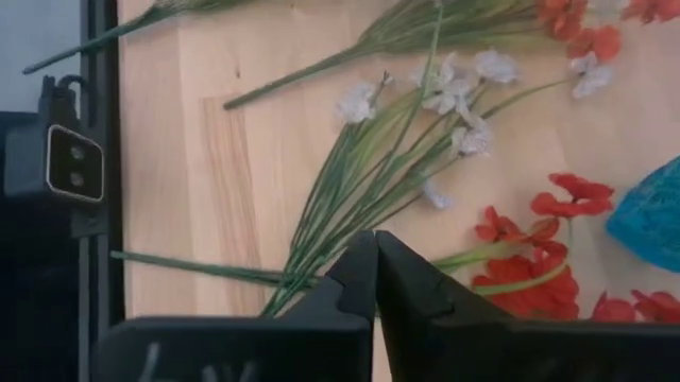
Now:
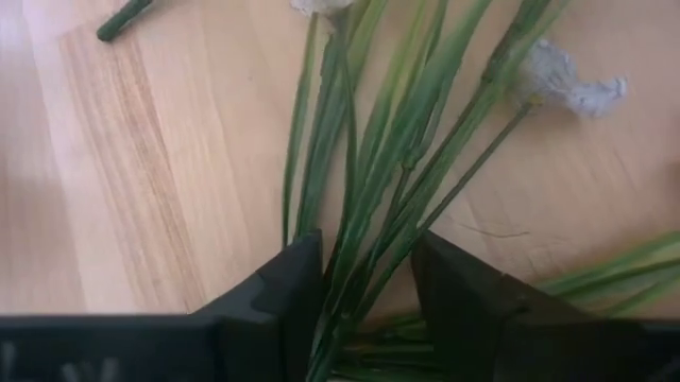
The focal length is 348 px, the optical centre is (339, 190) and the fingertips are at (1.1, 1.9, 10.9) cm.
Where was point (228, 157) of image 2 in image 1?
[283, 187]
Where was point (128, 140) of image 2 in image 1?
[230, 166]
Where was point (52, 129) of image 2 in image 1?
[187, 149]
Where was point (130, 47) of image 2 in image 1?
[239, 117]
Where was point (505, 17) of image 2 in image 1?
[420, 154]
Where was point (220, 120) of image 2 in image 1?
[282, 167]
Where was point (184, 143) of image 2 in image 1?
[261, 175]
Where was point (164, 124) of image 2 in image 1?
[251, 163]
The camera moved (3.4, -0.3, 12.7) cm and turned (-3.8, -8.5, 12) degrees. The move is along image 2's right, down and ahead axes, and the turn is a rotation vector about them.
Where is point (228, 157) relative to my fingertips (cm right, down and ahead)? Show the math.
Same point in image 1: (283, 187)
Lens distortion: small
Corrected for the turn = (283, 187) rotated by (3.8, 8.5, -12) degrees = (333, 170)
Parallax in x = 333 - 228 = 105 px
Pixels from centre = 333 - 339 = -6 px
Depth = (focal length · move right - pixels from centre · move ahead) / parallax = (348 · 3.4 - (-6) · 12.7) / 105 = (1183.2 - (-76.2)) / 105 = 1259.4 / 105 = 12.0 cm
Right of the camera = (x - centre x) · depth / focal length = (228 - 339) · 12.0 / 348 = -3.8 cm
Down from the camera = (y - centre y) · depth / focal length = (157 - 190) · 12.0 / 348 = -1.1 cm
Offset = (right, down, depth) - fingertips = (-3.8, -1.1, 12.0) - (1.1, 1.9, 10.9) = (-4.9, -3.0, 1.1) cm
Between the fingers? no
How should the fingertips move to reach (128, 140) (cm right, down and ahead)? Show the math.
Same point in image 1: (230, 166)
Lens distortion: small
Corrected for the turn = (230, 166) rotated by (3.8, 8.5, -12) degrees = (279, 161)
Parallax in x = 279 - 128 = 151 px
Pixels from centre = 279 - 339 = -60 px
Depth = (focal length · move right - pixels from centre · move ahead) / parallax = (348 · 3.4 - (-60) · 12.7) / 151 = (1183.2 - (-762)) / 151 = 1945.2 / 151 = 12.9 cm
Right of the camera ≈ -8.0 cm
Down from the camera ≈ -1.9 cm
Offset = (right, down, depth) - fingertips = (-8.0, -1.9, 12.9) - (1.1, 1.9, 10.9) = (-9.1, -3.8, 2.0) cm
Between the fingers? no
